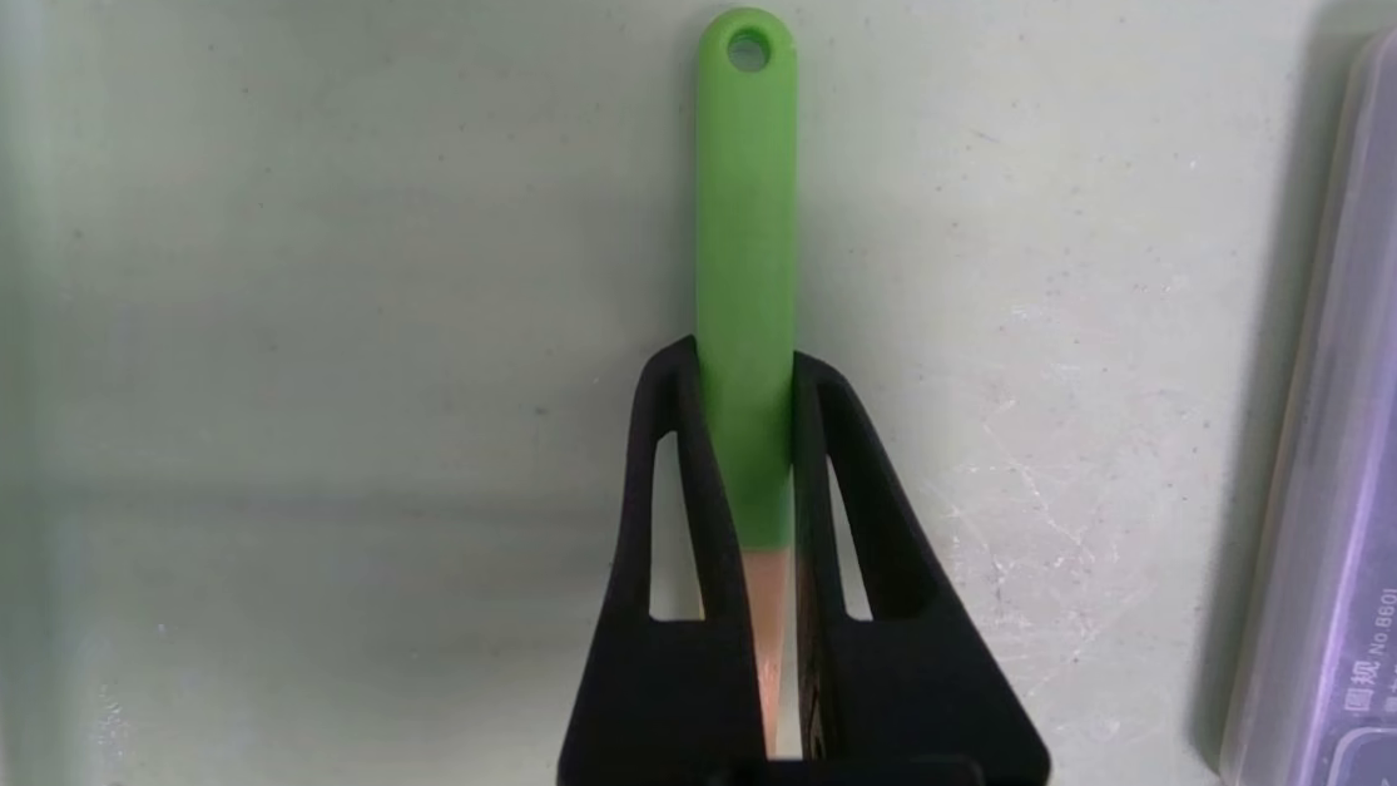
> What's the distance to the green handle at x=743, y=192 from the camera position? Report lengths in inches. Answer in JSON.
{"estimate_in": 4.4}
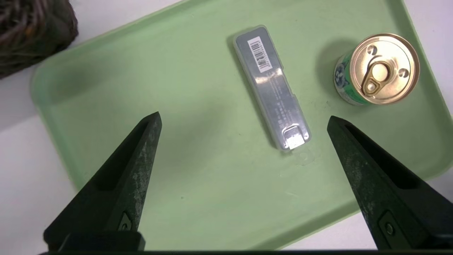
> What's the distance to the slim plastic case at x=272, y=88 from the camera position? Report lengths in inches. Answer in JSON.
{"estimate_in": 8.8}
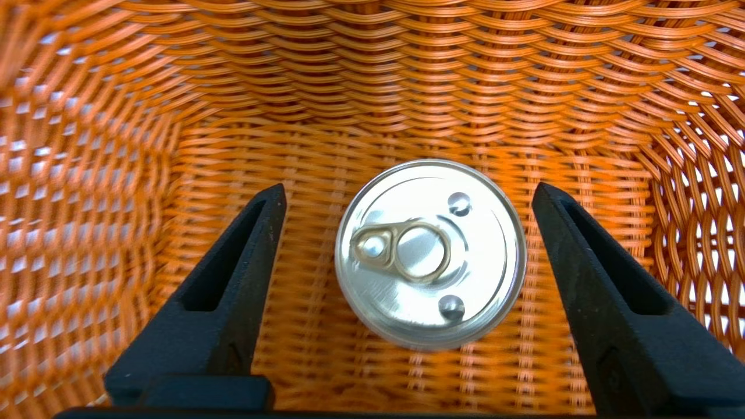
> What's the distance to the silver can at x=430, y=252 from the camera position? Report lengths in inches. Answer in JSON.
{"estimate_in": 5.4}
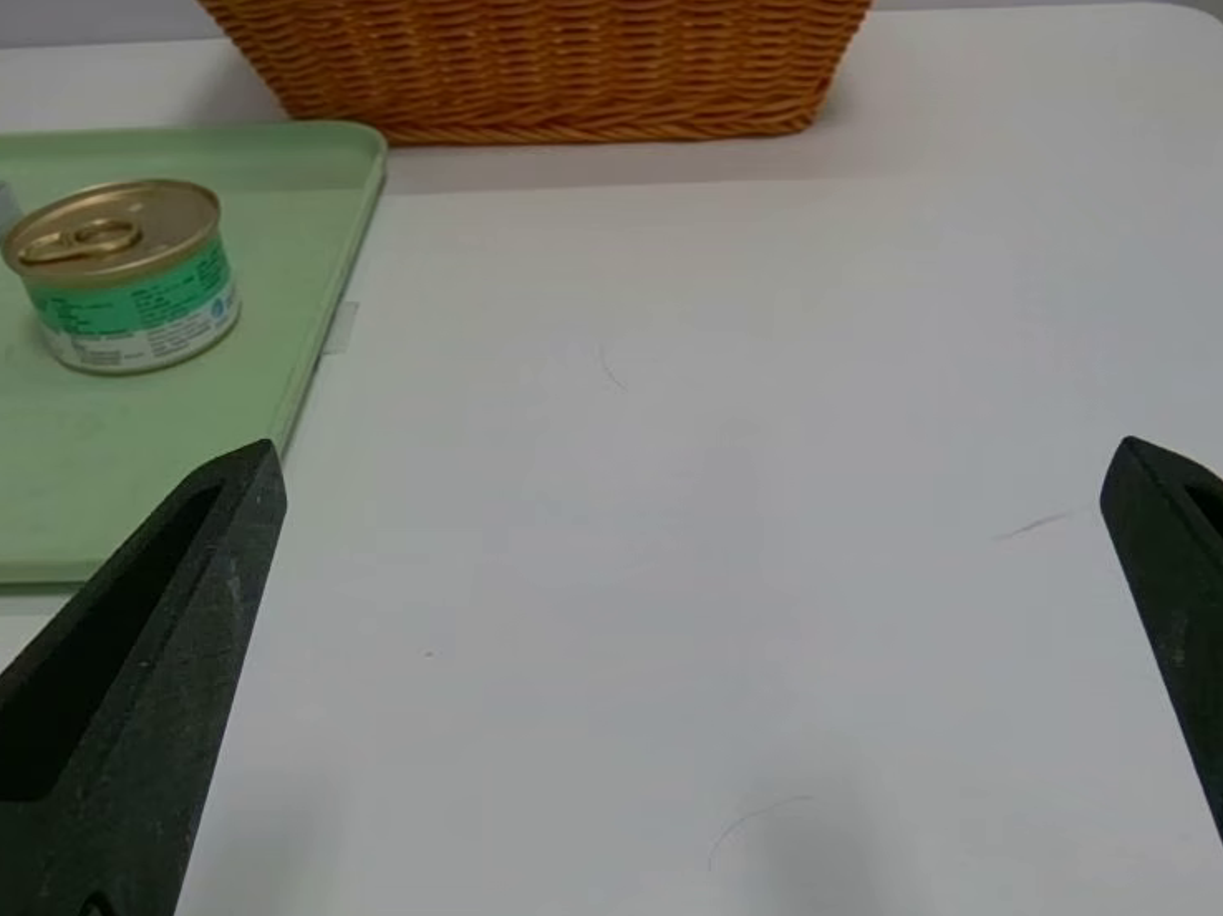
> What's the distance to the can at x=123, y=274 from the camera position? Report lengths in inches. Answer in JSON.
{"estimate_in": 12.3}
